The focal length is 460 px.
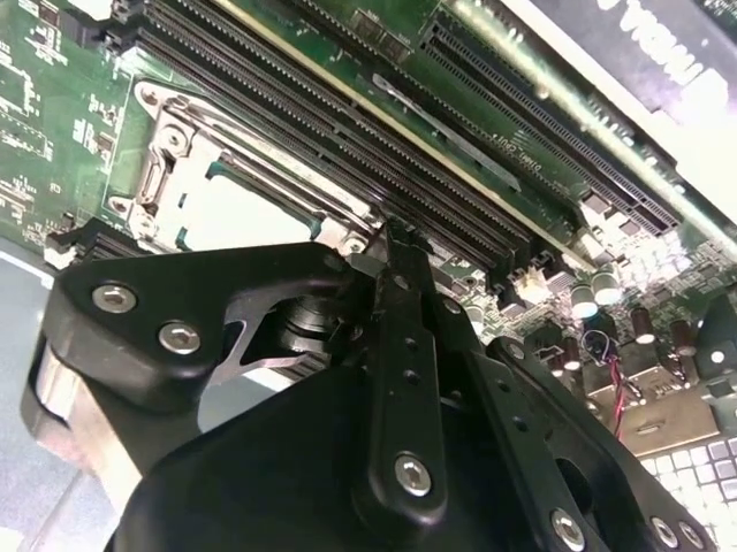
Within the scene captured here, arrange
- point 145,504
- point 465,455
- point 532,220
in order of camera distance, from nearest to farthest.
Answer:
point 145,504
point 465,455
point 532,220

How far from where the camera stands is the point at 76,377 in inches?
2.66

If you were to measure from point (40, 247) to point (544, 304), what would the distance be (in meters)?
0.223

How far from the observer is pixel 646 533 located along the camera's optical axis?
7.4cm

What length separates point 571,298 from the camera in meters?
0.164

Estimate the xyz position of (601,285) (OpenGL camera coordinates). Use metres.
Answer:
(0.080, -0.004, -0.154)

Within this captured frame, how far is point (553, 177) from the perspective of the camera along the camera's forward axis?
136 mm

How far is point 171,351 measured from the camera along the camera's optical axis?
0.067 meters

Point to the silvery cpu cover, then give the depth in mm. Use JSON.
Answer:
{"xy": [162, 173], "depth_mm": 157}

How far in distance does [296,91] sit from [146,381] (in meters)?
0.094

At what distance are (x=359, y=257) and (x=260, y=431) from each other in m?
0.075

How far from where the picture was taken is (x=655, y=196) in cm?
12.5

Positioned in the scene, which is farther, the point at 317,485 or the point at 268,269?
the point at 268,269

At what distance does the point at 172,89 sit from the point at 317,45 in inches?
2.12

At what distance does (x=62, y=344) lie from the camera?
6.7cm

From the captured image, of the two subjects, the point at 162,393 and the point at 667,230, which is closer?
the point at 162,393

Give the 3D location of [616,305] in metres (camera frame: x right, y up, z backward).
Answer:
(0.092, -0.012, -0.166)

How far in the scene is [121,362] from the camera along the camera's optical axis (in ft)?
0.213
